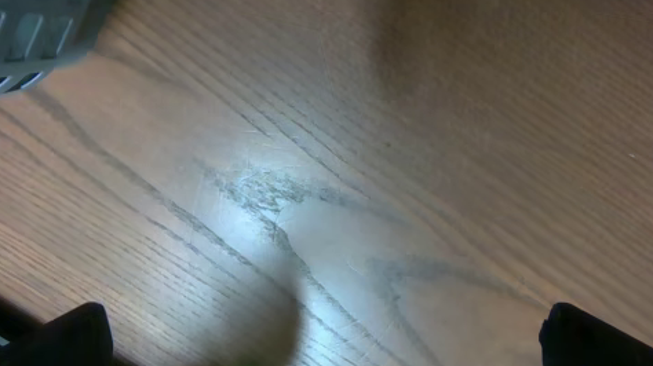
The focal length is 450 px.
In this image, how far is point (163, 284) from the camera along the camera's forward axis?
28.7cm

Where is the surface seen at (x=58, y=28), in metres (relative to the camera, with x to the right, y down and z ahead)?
(-0.127, -0.074, 0.207)

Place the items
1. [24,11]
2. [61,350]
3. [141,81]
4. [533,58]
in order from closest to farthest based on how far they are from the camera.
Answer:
[61,350]
[24,11]
[533,58]
[141,81]

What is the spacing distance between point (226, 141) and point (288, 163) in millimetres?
39

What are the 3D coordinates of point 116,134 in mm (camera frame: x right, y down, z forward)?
(-126, -29, 266)

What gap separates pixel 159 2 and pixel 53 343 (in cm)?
21.7

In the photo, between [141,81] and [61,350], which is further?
[141,81]

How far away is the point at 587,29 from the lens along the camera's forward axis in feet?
0.76

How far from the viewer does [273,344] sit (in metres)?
0.29

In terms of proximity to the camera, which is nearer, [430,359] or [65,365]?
[65,365]

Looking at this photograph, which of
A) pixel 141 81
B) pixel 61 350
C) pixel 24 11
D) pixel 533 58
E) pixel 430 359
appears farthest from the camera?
pixel 430 359

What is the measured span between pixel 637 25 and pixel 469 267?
15.6cm

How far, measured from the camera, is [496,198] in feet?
0.84

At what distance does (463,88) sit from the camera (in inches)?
9.55

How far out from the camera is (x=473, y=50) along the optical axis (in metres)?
0.24

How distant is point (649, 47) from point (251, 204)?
0.758ft

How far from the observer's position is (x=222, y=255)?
27.9 centimetres

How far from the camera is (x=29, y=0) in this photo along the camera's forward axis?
0.18 meters

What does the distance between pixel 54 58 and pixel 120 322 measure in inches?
6.86

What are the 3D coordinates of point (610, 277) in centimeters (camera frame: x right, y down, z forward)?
(16.5, 5.5, 26.1)

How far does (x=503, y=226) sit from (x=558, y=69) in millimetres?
91

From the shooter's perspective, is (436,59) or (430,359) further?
(430,359)

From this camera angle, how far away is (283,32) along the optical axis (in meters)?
0.24
